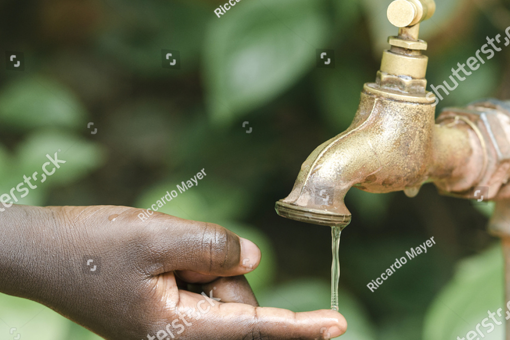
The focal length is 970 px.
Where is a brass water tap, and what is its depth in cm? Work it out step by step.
Location: (404, 135)
Edges: (277, 210), (496, 104)
Size in the image = √((496 − 277)² + (210 − 104)²) = 243 px
Real size ≈ 8.6 cm
Depth = focal length × real size / size in the image = 970 × 8.6 / 243 = 34.3 cm
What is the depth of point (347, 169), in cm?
32.9
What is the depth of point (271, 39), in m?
0.508
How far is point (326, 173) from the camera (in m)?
0.325
